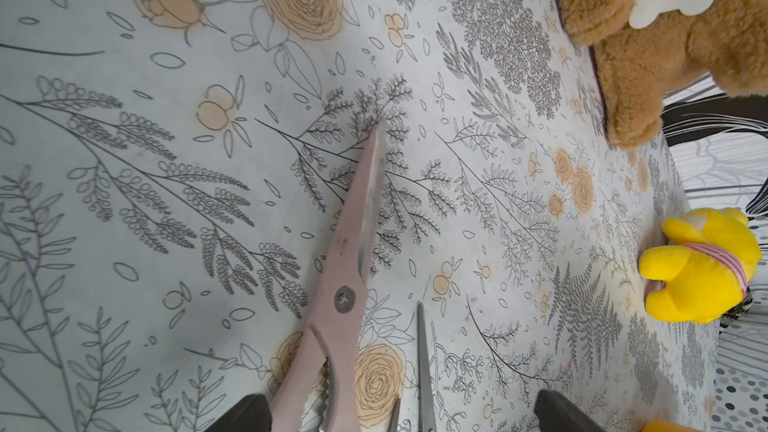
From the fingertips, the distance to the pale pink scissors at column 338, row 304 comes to 5.1 centimeters.
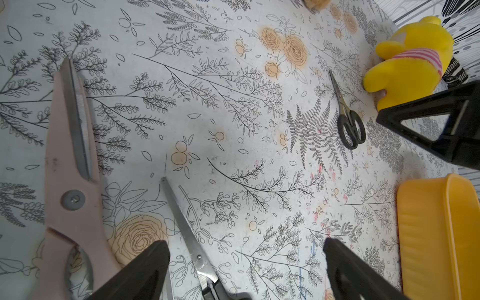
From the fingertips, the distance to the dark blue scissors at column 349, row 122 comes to 24.5 centimeters.
